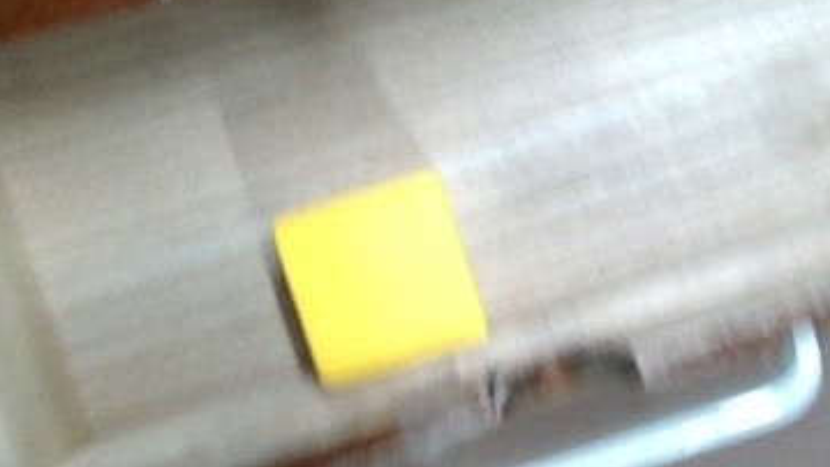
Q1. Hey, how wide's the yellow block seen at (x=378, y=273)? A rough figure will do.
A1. Approx. 6 cm.

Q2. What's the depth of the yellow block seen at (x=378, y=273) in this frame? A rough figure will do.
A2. Approx. 30 cm.

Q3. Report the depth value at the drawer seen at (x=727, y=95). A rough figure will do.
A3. Approx. 34 cm.

